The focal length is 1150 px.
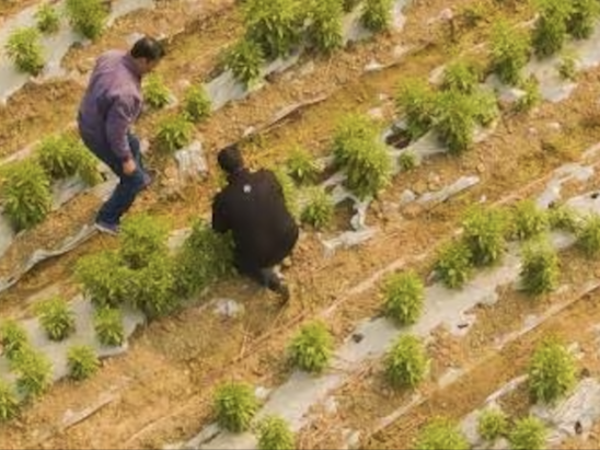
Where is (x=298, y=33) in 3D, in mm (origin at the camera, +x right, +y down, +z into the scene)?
(-24, -2384, 14325)

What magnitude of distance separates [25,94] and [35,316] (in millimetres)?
3010

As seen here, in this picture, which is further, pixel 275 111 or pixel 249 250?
pixel 275 111

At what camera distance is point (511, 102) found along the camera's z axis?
14261 millimetres

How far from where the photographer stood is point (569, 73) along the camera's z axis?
14.5 meters

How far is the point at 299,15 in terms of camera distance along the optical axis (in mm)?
14209

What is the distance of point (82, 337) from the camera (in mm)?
12095

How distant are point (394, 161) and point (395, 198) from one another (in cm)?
49

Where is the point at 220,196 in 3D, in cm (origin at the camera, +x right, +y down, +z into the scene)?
(-78, -28, 1126)

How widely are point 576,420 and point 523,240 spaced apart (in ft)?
7.14

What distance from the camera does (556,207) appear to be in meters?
13.5

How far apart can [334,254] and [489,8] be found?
4356mm

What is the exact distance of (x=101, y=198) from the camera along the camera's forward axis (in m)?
13.0

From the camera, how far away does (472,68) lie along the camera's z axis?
14402mm

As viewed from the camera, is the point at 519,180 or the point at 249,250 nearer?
the point at 249,250

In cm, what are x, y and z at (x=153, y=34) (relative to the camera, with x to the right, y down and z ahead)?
(-186, -242, 1448)

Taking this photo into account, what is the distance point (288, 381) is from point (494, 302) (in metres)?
2.46

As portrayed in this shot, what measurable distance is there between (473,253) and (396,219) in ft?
3.23

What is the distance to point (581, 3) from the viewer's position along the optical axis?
1469 centimetres

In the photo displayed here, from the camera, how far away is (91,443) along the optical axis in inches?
453
